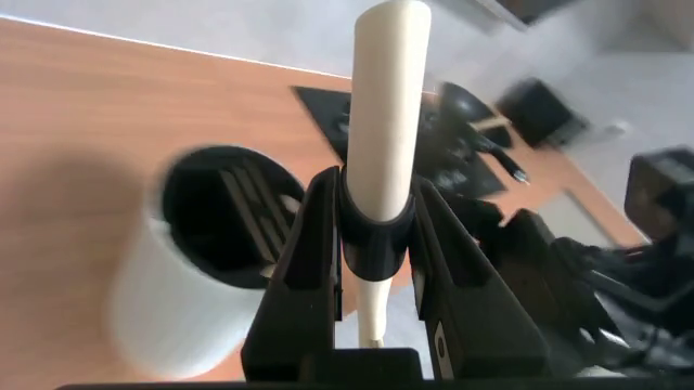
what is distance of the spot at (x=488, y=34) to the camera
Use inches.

The spot at (x=488, y=34) is at a depth of 43.1 in.

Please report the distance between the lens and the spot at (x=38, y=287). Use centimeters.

Measured from the camera, the spot at (x=38, y=287) is 33.9 cm away.

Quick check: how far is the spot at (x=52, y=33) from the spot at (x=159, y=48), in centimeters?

The actual distance between the spot at (x=52, y=33) and the spot at (x=159, y=48) is close to 16.0 cm.

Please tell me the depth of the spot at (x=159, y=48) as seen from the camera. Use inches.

The z-distance from the camera to the spot at (x=159, y=48) is 25.8 in.

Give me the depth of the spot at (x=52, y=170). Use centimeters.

The z-distance from the camera to the spot at (x=52, y=170) is 41.2 cm.

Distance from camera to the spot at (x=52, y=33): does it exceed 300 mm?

yes

